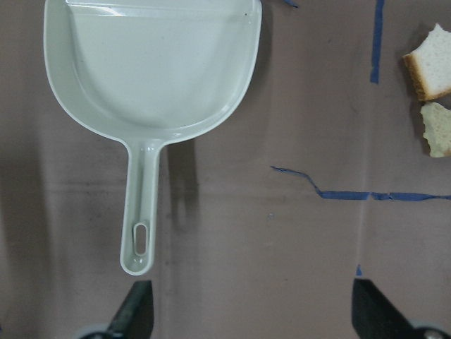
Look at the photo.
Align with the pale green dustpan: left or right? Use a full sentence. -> The lateral correction needed for the pale green dustpan is to the left.
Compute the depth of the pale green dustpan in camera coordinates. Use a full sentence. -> In this image, the depth of the pale green dustpan is roughly 38.5 cm.
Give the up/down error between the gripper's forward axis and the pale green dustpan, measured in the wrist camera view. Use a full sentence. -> According to the wrist camera, the pale green dustpan sits relative to the claw's center line at 14.4 cm up.
